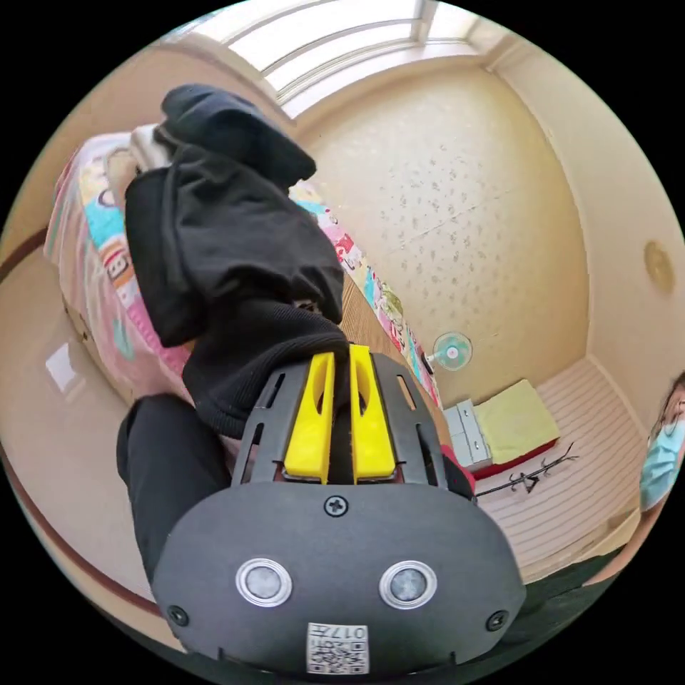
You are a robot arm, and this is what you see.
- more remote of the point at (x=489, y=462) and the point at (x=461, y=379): the point at (x=461, y=379)
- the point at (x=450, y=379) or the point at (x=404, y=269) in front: the point at (x=404, y=269)
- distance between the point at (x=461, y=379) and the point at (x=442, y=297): 1.20 m
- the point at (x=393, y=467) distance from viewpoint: 0.06 m
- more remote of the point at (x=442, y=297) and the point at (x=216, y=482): the point at (x=442, y=297)
